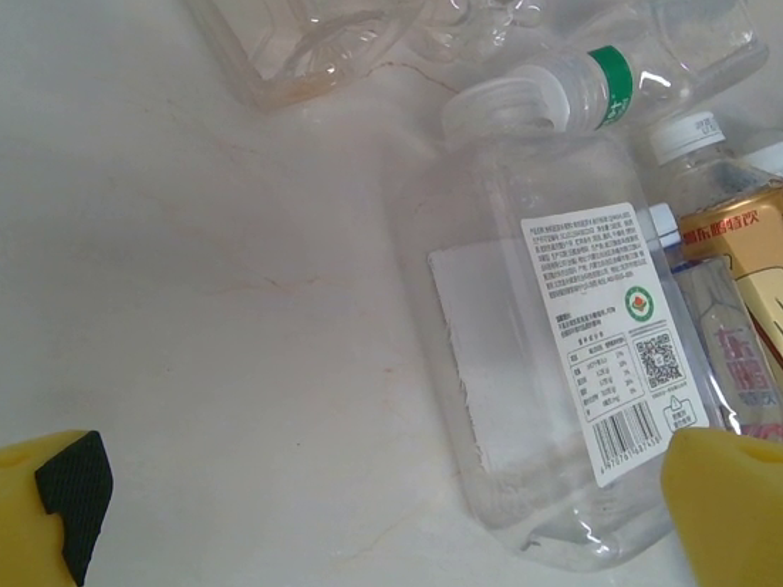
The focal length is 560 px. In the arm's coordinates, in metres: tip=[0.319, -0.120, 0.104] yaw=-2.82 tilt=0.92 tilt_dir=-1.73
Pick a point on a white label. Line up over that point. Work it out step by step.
White label: pixel (631, 381)
Spot straight below the gripper: (231, 452)
Offset right in the image ≈ 0.118 m
Offset up in the image ≈ 0.021 m
Image right, in the arm's axes = (cos(yaw), sin(yaw)) = (cos(-2.82), sin(-2.82)) = (-0.949, -0.316)
Image up, in the arm's axes = (-sin(yaw), cos(yaw)) = (0.316, -0.949)
Move = offset right × image right + offset up × image up = 0.118 × (-0.949, -0.316) + 0.021 × (0.316, -0.949) = (-0.105, -0.057) m
Target = tip + move = (0.319, -0.120) + (-0.105, -0.057) = (0.214, -0.177) m
Length of the move = √((-0.105)² + (-0.057)²) = 0.119 m
Lined up already (within 0.02 m)? 0.119 ≥ 0.02, so no
